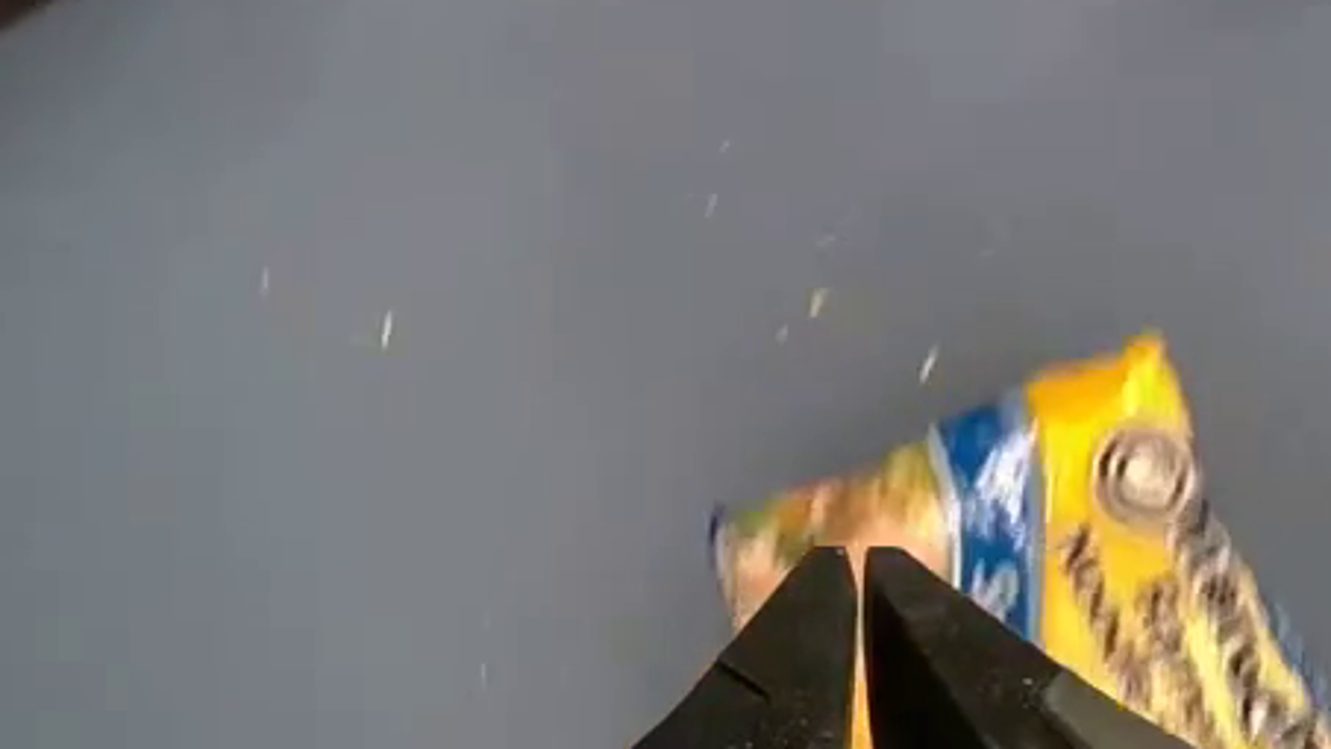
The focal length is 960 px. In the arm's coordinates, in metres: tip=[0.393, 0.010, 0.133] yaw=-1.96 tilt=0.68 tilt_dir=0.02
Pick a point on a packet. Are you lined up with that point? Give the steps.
Packet: pixel (1038, 497)
Going straight down, the gripper lands at: (989, 648)
Gap right in the image ≈ 0.015 m
Gap up in the image ≈ 0.029 m
Image right, in the arm's axes = (cos(yaw), sin(yaw)) = (cos(-1.96), sin(-1.96)) = (-0.379, -0.925)
Image up, in the arm's axes = (-sin(yaw), cos(yaw)) = (0.925, -0.379)
Move = gap right × image right + gap up × image up = 0.015 × (-0.379, -0.925) + 0.029 × (0.925, -0.379) = (0.021, -0.025) m
New position = tip + move = (0.393, 0.010) + (0.021, -0.025) = (0.414, -0.015) m
Distance to move = √(0.021² + (-0.025)²) = 0.033 m
Lined up (within 0.02 m)? 0.033 ≥ 0.02, so no
